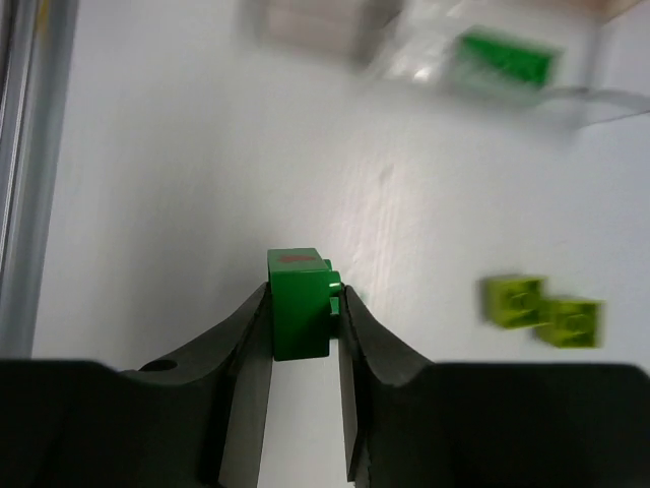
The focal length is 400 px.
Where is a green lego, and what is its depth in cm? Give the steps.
Pixel: (303, 280)
Edge pixels: (273, 305), (330, 301)
Size in the image = √((330 - 273)² + (305 - 301)²) = 57 px
Actual size ≈ 1.9 cm
Distance = focal length · actual size / size in the image = 400 · 1.9 / 57 = 13.3 cm
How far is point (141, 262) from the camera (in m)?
0.257
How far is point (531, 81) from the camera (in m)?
0.256
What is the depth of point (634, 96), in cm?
27.9
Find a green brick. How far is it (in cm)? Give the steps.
Pixel: (513, 297)
Edge pixels: (513, 275), (516, 327)
Size in the image = √((516 - 513)² + (327 - 275)²) = 52 px
Actual size ≈ 3.4 cm
Distance = focal length · actual size / size in the image = 400 · 3.4 / 52 = 26.2 cm
